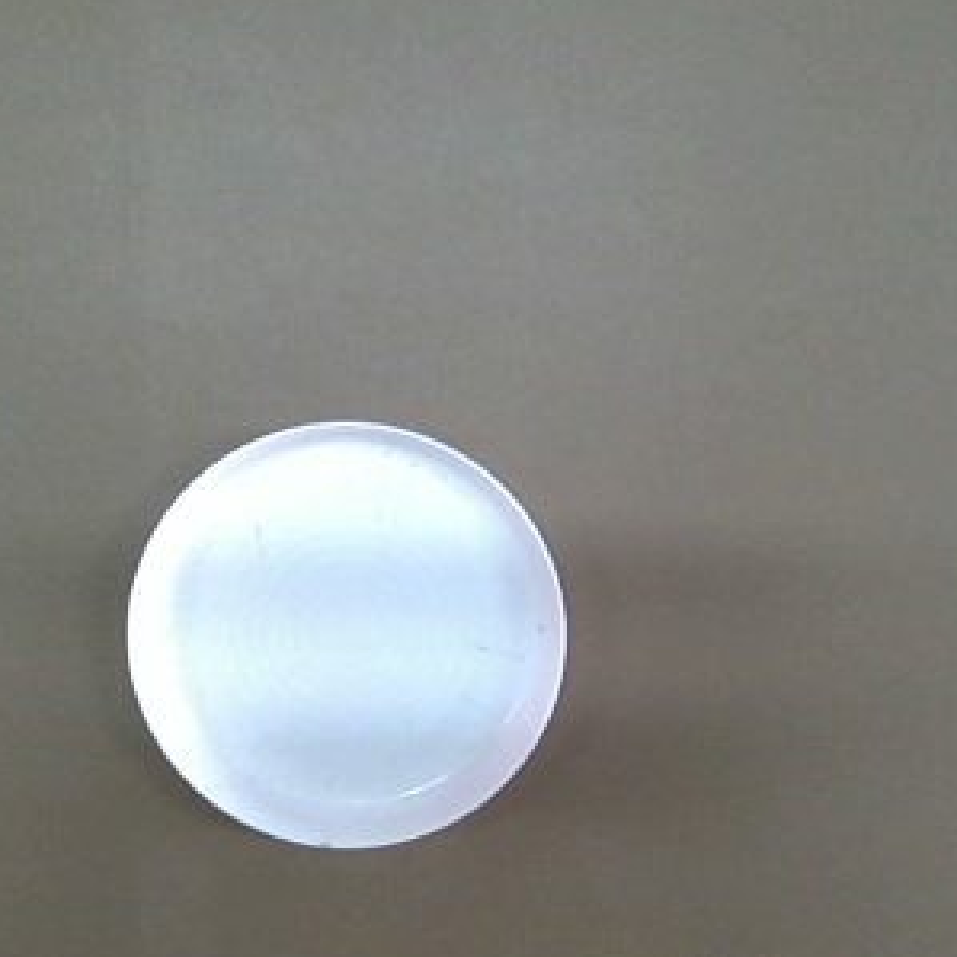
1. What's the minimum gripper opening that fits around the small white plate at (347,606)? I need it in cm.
18.5
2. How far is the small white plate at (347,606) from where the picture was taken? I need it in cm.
53.9
